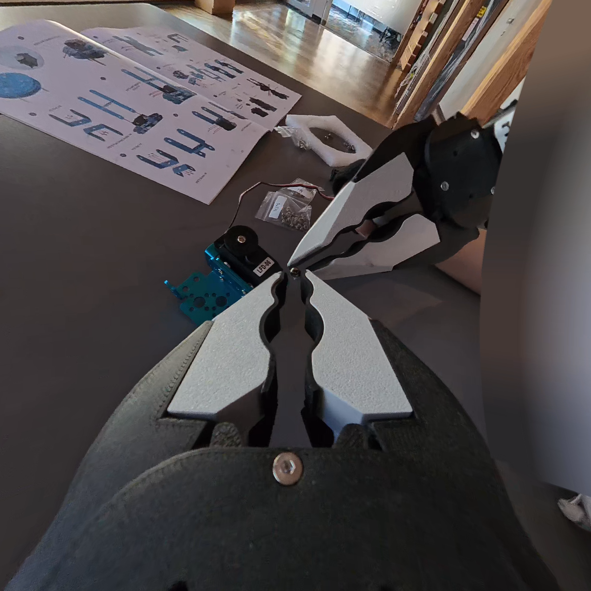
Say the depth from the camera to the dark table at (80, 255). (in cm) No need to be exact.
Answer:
approximately 17 cm
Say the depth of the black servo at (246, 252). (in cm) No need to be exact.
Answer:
approximately 15 cm
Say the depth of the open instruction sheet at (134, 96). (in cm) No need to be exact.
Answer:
approximately 29 cm
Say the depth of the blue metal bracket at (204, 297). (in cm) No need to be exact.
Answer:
approximately 18 cm
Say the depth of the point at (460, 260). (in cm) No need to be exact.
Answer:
approximately 28 cm
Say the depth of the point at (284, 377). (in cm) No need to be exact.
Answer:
approximately 17 cm
